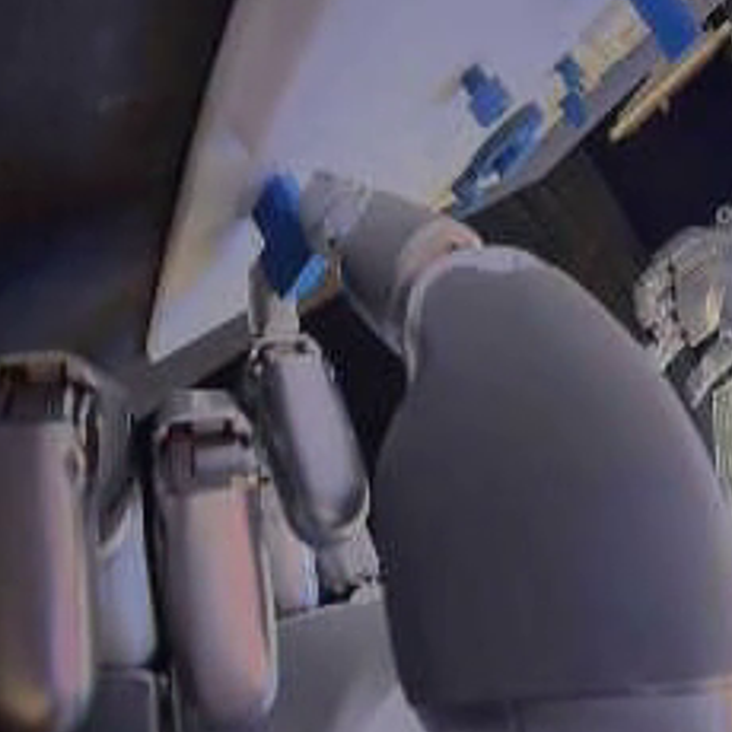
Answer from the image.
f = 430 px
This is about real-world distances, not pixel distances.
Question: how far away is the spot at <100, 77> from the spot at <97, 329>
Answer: It comes to 0.087 m.

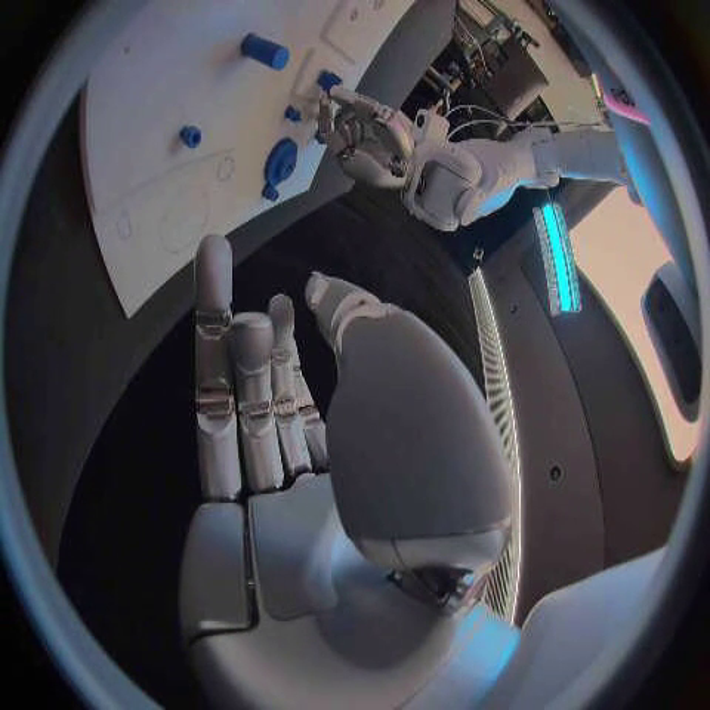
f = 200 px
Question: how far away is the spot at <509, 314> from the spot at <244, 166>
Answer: It comes to 2.444 m.

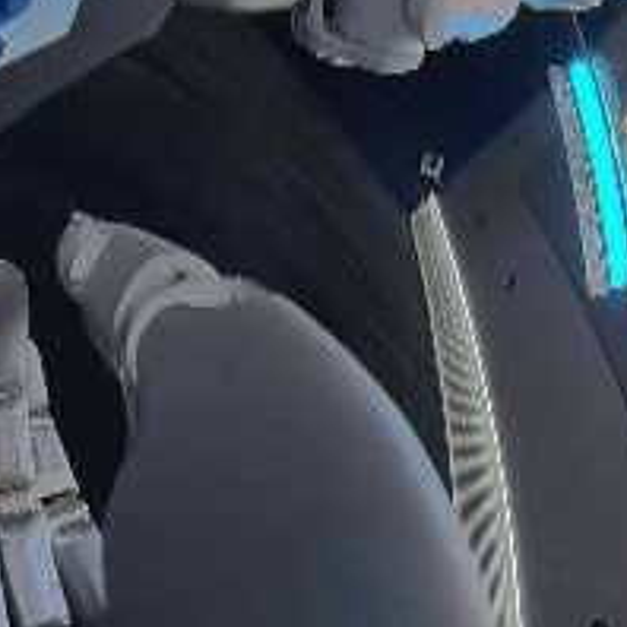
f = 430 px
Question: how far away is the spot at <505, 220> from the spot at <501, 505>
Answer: It comes to 1.447 m.

